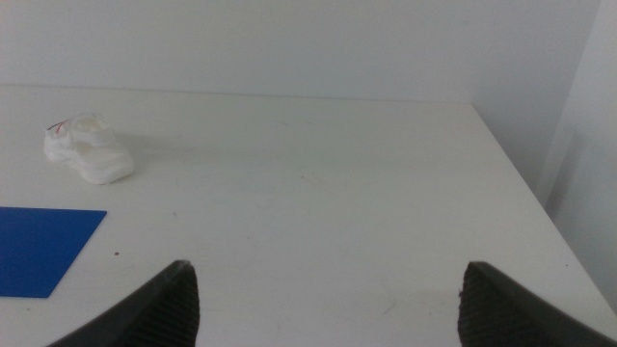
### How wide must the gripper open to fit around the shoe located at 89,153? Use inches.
I'd say 2.1 in.

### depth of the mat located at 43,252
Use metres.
0.343 m.

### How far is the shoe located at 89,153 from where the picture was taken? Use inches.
Estimated at 17.3 in.

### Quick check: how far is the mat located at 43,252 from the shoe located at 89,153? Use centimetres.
About 12.6 cm.

